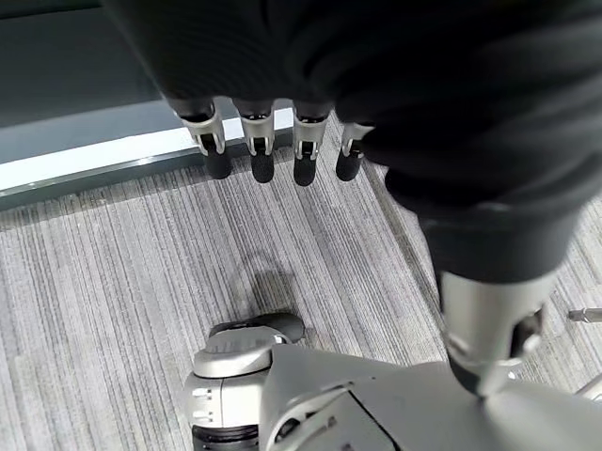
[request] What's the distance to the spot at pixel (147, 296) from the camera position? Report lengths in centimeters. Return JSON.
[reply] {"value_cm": 56.2}
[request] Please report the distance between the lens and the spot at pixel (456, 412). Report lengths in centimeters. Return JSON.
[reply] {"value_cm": 10.8}
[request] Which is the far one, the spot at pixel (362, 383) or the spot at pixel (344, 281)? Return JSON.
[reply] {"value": "spot at pixel (344, 281)"}
